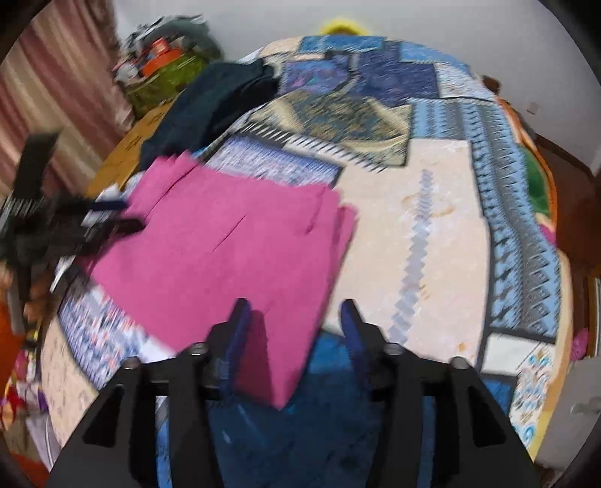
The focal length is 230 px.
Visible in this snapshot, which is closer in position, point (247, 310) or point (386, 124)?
point (247, 310)

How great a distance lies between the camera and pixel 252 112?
320 millimetres

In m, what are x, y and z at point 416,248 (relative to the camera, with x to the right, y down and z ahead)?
(0.101, 0.000, 0.172)

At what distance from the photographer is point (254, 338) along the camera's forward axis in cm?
12.5

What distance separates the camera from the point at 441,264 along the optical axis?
157mm

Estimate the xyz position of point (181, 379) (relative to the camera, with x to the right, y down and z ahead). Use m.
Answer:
(-0.035, 0.041, 0.058)

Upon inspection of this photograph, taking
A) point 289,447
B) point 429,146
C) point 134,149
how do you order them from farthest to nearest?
1. point 134,149
2. point 429,146
3. point 289,447

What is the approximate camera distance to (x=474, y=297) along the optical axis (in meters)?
0.132

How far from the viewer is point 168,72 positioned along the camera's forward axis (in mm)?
1003

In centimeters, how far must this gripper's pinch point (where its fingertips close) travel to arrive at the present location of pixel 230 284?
4.7

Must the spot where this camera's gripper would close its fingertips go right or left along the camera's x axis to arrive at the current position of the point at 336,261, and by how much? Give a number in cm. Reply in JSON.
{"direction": "right", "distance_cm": 3.0}

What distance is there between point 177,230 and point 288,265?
105 millimetres

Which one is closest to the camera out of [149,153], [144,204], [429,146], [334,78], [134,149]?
[144,204]

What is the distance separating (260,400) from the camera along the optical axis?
0.110m

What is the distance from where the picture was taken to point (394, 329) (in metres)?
0.140

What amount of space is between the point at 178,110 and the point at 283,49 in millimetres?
401

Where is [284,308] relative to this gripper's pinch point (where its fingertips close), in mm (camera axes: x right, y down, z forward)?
(-7, -1, 8)

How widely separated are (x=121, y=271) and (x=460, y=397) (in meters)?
0.224

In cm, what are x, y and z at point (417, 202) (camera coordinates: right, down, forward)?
(12.3, -4.6, 20.5)

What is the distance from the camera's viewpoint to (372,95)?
0.372m

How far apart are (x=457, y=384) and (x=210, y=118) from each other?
40.1cm

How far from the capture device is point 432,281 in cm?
15.2

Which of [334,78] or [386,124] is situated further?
[334,78]

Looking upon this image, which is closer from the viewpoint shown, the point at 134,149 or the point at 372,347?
the point at 372,347

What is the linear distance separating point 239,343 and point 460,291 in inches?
6.16

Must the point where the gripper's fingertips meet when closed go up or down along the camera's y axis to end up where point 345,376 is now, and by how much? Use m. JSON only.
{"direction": "down", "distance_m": 0.041}

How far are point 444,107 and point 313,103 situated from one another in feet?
0.780
